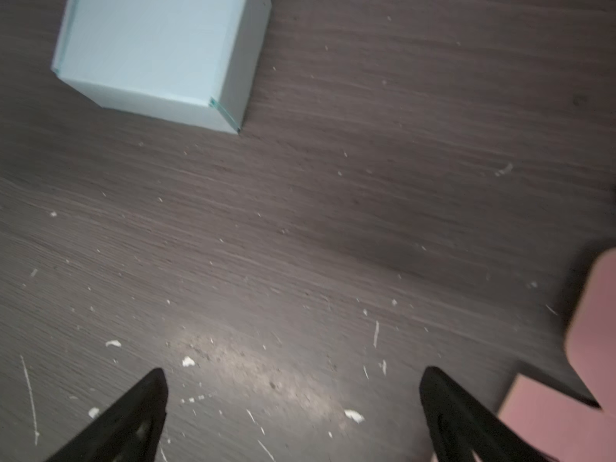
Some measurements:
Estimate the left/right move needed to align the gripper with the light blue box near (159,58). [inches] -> Left 3.8 in
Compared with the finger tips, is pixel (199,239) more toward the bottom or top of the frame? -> Top
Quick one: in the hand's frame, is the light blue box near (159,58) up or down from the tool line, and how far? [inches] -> Up 4.3 in
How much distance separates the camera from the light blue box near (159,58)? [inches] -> Approx. 7.5 in
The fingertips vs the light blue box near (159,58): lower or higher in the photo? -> Lower
